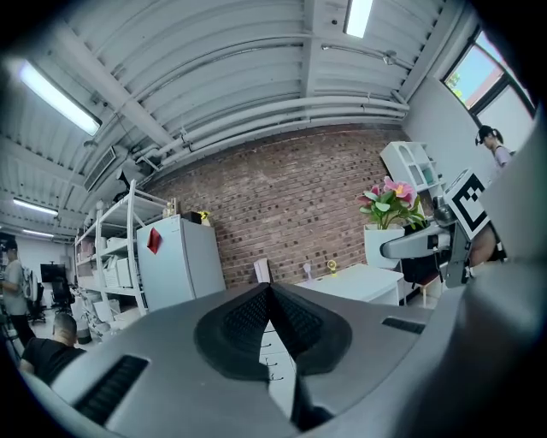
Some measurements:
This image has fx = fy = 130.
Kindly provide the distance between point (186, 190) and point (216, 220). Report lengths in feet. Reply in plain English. It comes to 2.1 ft.
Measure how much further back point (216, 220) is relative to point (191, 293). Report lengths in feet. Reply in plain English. Estimated 2.3 ft.
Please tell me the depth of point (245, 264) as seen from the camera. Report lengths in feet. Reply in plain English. Approximately 4.2 ft.
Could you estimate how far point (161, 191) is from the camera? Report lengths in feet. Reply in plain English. 5.1 ft or so.
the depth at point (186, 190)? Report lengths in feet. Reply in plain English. It's roughly 4.9 ft from the lens.
